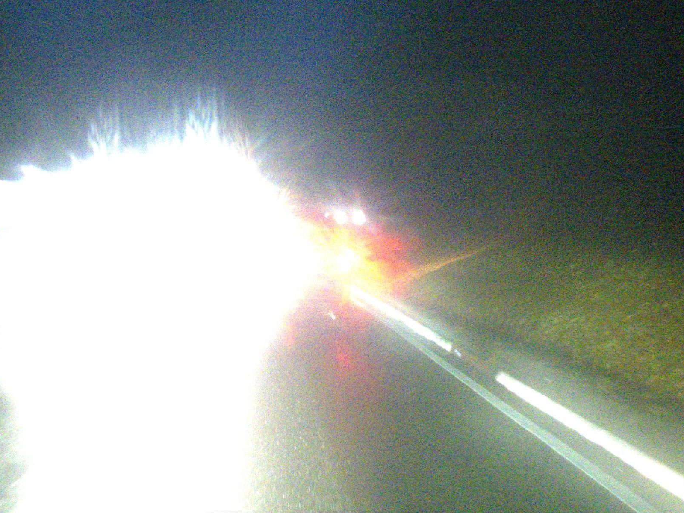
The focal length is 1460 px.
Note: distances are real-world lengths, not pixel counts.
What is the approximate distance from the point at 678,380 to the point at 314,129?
6381cm

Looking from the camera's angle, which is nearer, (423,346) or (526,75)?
(423,346)

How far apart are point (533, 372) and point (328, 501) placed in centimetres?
626

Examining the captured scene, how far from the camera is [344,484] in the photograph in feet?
28.9

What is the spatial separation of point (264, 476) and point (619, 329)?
9083mm

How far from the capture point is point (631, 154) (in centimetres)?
3273

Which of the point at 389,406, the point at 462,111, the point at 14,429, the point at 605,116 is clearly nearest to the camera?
the point at 14,429

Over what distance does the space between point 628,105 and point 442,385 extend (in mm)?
16902

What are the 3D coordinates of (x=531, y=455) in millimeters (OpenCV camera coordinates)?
(1314, 1368, 10181)

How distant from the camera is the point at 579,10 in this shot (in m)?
30.9

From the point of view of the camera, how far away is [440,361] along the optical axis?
17405 mm

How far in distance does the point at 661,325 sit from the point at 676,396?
3327 mm

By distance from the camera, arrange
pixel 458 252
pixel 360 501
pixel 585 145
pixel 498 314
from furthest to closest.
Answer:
pixel 458 252
pixel 585 145
pixel 498 314
pixel 360 501

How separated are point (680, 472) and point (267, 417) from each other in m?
4.00

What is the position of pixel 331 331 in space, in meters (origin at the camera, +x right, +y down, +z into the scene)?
(-0.16, 1.13, 22.31)

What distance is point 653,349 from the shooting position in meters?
15.3

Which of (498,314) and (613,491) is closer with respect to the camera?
(613,491)

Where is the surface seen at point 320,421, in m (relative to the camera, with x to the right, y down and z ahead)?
(-0.17, 1.28, 11.38)

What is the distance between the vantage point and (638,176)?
29.1 m

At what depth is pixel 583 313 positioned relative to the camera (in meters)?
19.2

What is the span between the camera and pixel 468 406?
12850 millimetres

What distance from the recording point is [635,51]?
31072 millimetres

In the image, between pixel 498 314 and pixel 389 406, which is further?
pixel 498 314
